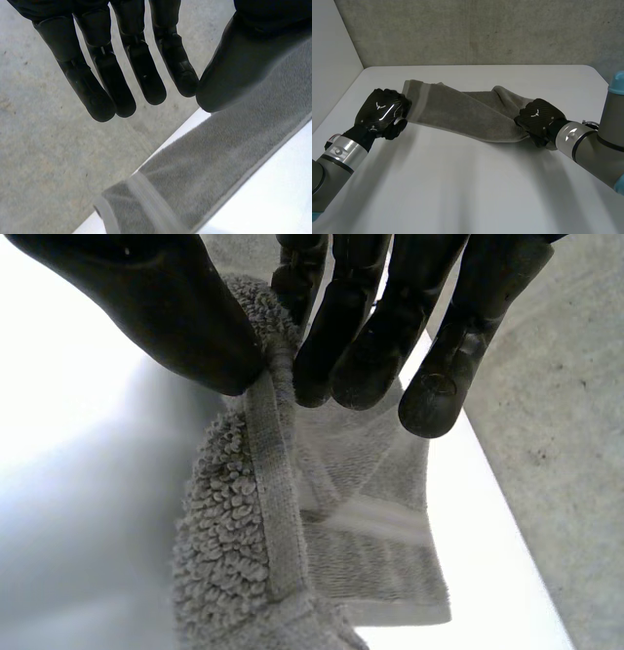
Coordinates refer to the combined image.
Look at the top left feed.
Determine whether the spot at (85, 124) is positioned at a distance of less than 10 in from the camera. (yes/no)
no
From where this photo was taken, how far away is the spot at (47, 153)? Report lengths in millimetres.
Roughly 561 mm from the viewpoint.
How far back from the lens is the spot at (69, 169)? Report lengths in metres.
I'd estimate 0.578 m.
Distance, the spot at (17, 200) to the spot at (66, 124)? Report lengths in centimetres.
Best guess: 23.7 cm.
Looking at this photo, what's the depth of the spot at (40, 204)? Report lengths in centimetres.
Roughly 52.9 cm.
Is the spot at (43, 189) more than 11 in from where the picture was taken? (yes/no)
yes
